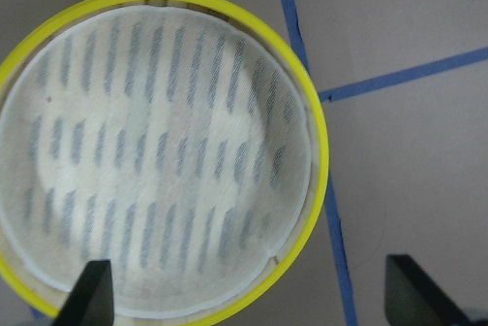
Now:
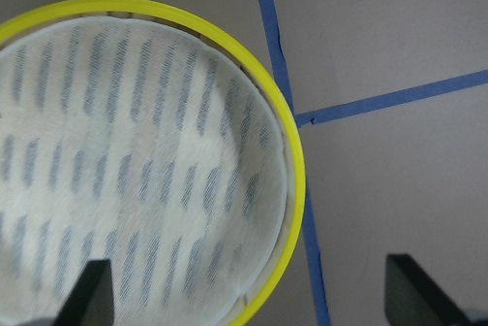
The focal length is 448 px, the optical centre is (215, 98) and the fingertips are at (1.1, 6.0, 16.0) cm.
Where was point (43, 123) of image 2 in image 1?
[88, 106]
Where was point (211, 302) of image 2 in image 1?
[244, 264]
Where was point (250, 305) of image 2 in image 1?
[281, 264]
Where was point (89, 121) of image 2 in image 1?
[130, 103]
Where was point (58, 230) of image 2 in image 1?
[104, 203]
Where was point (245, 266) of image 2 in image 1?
[274, 231]
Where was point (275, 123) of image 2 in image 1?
[298, 99]
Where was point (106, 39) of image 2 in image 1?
[143, 26]
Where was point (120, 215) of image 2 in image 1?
[159, 188]
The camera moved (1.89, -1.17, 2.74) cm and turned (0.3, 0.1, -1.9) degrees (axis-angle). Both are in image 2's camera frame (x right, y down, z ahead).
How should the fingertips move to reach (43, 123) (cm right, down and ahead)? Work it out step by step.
Match in image 1: (88, 106)
Lens distortion: small
With the camera's turn undone = (88, 106) rotated by (-0.3, -0.1, 1.9) degrees = (87, 104)
Shift in x = 87 - 43 = 44 px
Pixels from centre = 87 - 215 = -128 px
Depth = (focal length * move right - pixels from centre * move ahead) / shift = (448 * 1.89 - (-128) * 2.74) / 44 = (846.72 - (-350.72)) / 44 = 1197.44 / 44 = 27.2 cm
Right of the camera = (x - centre x) * depth / focal length = (43 - 215) * 27.2 / 448 = -10.4 cm
Down from the camera = (y - centre y) * depth / focal length = (123 - 98) * 27.2 / 448 = 1.5 cm
Offset = (right, down, depth) - fingertips = (-10.4, 1.5, 27.2) - (1.1, 6.0, 16.0) = (-11.5, -4.5, 11.2) cm
Is that point where the fingertips would close? no
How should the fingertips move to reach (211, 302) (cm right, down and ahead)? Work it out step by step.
Match in image 1: (244, 264)
Lens distortion: small
With the camera's turn undone = (244, 264) rotated by (-0.3, -0.1, 1.9) degrees = (238, 268)
Shift in y = 268 - 302 = -34 px
Pixels from centre = 268 - 98 = 170 px
Depth = (focal length * move down - pixels from centre * move ahead) / shift = (448 * (-1.17) - 170 * 2.74) / (-34) = (-524.16 - 465.8) / (-34) = -989.96 / (-34) = 29.1 cm
Right of the camera = (x - centre x) * depth / focal length = (211 - 215) * 29.1 / 448 = -0.3 cm
Down from the camera = (y - centre y) * depth / focal length = (302 - 98) * 29.1 / 448 = 13.3 cm
Offset = (right, down, depth) - fingertips = (-0.3, 13.3, 29.1) - (1.1, 6.0, 16.0) = (-1.4, 7.3, 13.1) cm
Is that point where the fingertips would close? no
